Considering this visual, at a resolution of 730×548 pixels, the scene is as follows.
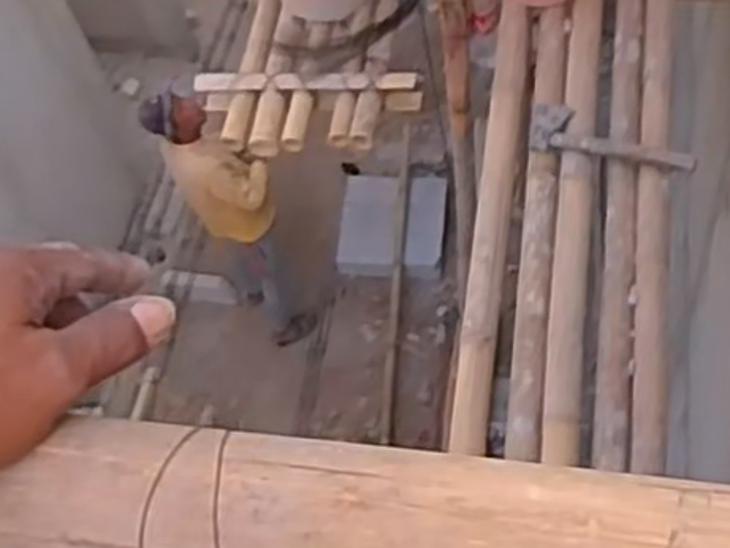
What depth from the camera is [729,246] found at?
257.6 cm

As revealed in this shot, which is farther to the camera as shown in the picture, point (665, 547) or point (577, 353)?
point (577, 353)

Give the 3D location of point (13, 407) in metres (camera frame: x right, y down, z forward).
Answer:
(-0.118, 0.046, 0.357)

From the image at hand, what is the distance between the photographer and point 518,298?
5.747ft

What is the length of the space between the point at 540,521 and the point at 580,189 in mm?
1543

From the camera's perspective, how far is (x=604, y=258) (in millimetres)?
1764

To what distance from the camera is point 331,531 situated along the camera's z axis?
13.63 inches

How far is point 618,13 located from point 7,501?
188.9 centimetres

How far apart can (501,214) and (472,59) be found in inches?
32.15

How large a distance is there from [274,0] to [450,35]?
425mm

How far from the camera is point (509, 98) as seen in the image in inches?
77.33

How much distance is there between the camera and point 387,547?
1.126ft

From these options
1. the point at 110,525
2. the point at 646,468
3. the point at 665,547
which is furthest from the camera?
the point at 646,468

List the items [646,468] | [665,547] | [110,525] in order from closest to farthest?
[665,547] → [110,525] → [646,468]

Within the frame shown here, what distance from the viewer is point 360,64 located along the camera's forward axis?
208.0 cm

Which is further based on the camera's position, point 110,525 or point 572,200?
point 572,200

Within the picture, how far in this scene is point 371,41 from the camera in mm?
2104

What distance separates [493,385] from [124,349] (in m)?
1.32

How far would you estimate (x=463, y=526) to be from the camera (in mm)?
340

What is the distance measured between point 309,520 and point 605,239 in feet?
4.95

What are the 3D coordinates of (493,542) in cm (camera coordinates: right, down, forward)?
(4.3, 9.0, 33.6)

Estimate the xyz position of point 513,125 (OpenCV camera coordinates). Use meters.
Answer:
(0.289, -0.286, 1.960)

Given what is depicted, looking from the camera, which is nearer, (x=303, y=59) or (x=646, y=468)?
(x=646, y=468)
